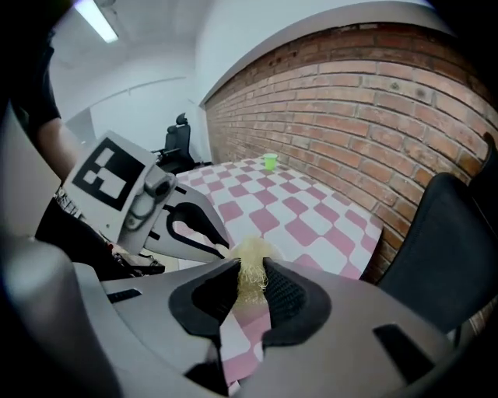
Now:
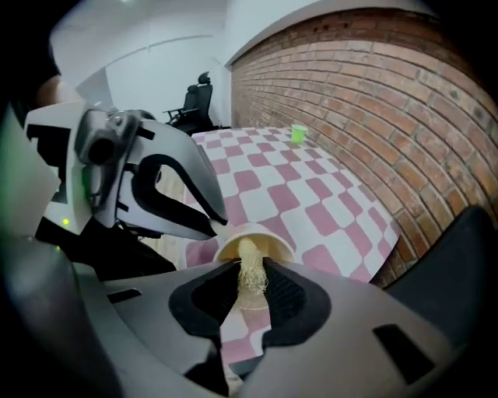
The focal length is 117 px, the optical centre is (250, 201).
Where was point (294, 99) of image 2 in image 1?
[262, 130]
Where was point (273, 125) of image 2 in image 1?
[249, 156]
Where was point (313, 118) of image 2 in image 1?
[281, 144]
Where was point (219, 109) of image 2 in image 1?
[198, 147]
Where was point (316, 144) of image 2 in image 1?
[288, 166]
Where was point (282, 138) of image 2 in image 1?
[257, 168]
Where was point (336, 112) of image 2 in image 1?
[299, 135]
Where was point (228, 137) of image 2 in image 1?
[209, 174]
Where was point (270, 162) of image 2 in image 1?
[249, 191]
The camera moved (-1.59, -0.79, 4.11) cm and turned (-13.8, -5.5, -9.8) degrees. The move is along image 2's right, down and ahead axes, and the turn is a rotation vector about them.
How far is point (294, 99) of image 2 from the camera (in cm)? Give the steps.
Match in image 1: (262, 130)
Lens distortion: too large to triangulate
Estimated depth ≈ 58.7 cm
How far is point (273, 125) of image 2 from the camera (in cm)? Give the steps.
Match in image 1: (249, 156)
Lens distortion: too large to triangulate
Estimated depth ≈ 90.4 cm
